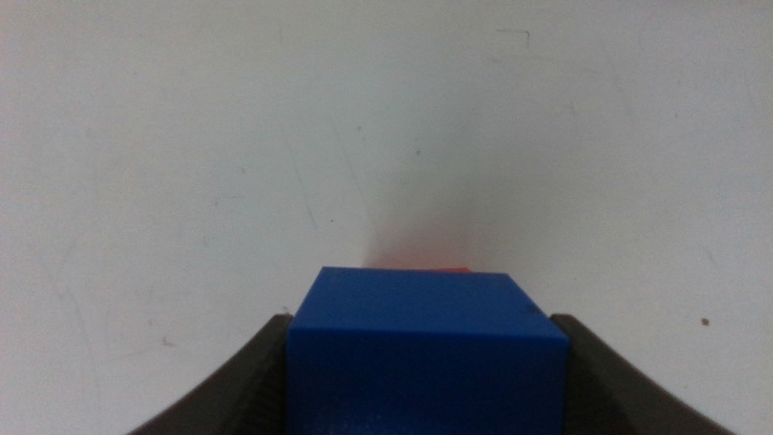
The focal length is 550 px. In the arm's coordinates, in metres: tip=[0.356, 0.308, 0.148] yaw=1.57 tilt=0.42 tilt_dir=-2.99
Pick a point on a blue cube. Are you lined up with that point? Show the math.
Blue cube: at (422, 351)
Spot straight below the gripper: (417, 362)
Offset right in the picture ≈ 0.001 m
Offset up in the picture ≈ 0.002 m
Picture right, in the arm's axes = (cos(yaw), sin(yaw)) = (cos(1.57), sin(1.57)) = (0.001, 1.000)
Picture up, in the arm's axes = (-sin(yaw), cos(yaw)) = (-1.000, 0.001)
Move = offset right × picture right + offset up × picture up = 0.001 × (0.001, 1.000) + 0.002 × (-1.000, 0.001) = (-0.002, 0.001) m
Target = tip + move = (0.356, 0.308) + (-0.002, 0.001) = (0.354, 0.309) m
Length of the move = √((-0.002)² + 0.001²) = 0.002 m
Lined up (within 0.02 m)? 0.002 < 0.02, so yes
